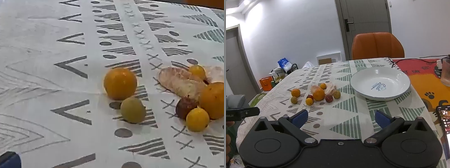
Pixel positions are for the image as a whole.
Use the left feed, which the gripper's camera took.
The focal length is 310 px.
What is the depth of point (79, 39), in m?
0.469
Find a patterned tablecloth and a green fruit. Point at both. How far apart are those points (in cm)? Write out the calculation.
Patterned tablecloth: pixel (28, 94), depth ≈ 34.2 cm
Green fruit: pixel (132, 110), depth ≈ 32.3 cm
Gap across the image ≈ 11.9 cm
Depth gap = 34.2 − 32.3 = 1.9 cm
Straight-line distance = √(gap across the image² + depth gap²) = √(11.9² + 1.9²) = 12.1 cm
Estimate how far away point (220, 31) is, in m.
0.572
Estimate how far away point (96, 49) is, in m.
0.444
